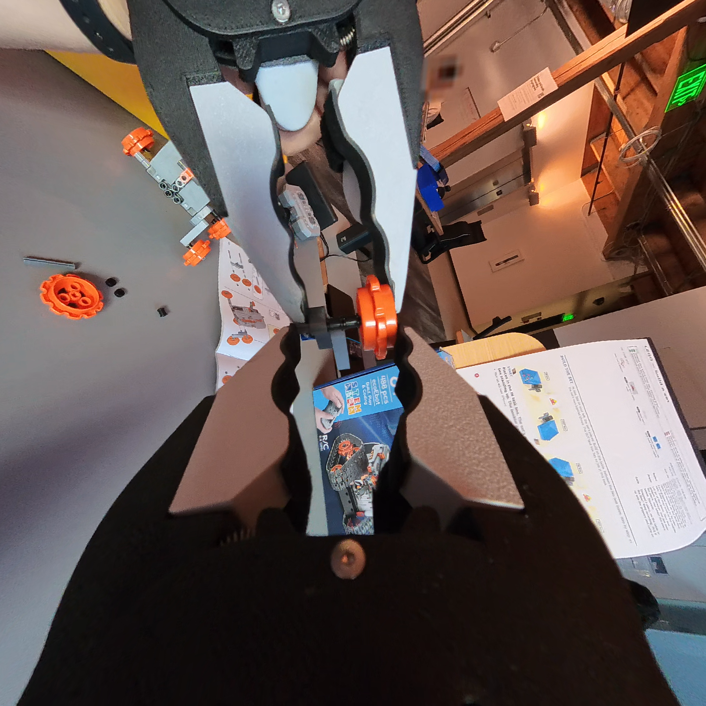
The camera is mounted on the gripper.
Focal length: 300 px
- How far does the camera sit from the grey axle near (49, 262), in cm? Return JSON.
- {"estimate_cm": 25.1}
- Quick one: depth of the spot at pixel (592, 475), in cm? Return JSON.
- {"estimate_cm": 41.0}
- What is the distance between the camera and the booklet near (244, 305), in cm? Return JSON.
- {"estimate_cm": 41.8}
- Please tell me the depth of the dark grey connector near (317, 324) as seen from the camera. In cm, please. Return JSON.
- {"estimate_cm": 14.1}
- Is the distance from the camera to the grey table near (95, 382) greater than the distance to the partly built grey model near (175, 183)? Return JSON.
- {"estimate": false}
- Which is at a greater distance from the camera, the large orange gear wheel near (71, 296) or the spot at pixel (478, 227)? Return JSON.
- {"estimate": "spot at pixel (478, 227)"}
